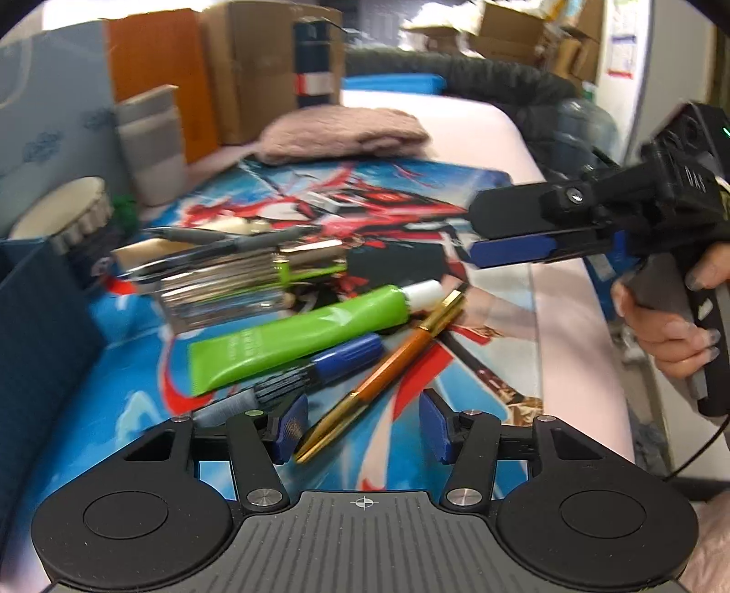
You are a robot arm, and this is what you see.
Who is nearer to the camera, the grey container at x=151, y=142 or the pink cloth at x=342, y=132? -> The grey container
Say which is nearer to the lens: the orange box at x=155, y=78 or the white cap at x=424, y=296. -> The white cap
the point at x=540, y=373 or the point at x=583, y=110 nearer to camera -> The point at x=540, y=373
Give the range difference of the point at x=290, y=266 relative to the blue marker at x=338, y=361. I need it in cm. -> ~3.3 centimetres
Estimate the distance from the camera to the point at x=162, y=369. I need it in cm. -> ~17.9 centimetres
Is the camera closer to the point at x=378, y=196 than to the point at x=231, y=374? -> No
What's the depth to the point at x=453, y=397 in cm? -> ~16.9 centimetres
